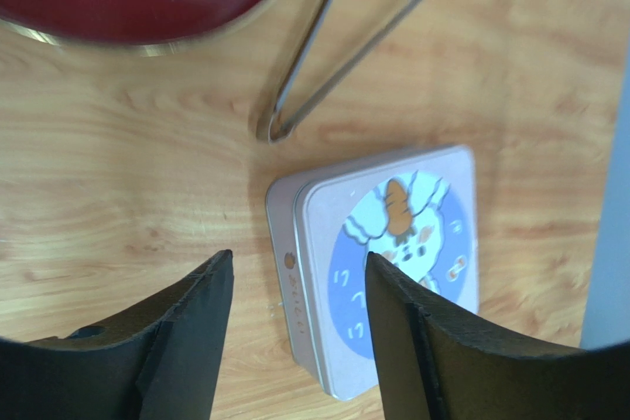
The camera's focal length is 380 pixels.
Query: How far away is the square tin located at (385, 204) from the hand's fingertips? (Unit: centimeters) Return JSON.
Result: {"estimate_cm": 16.5}
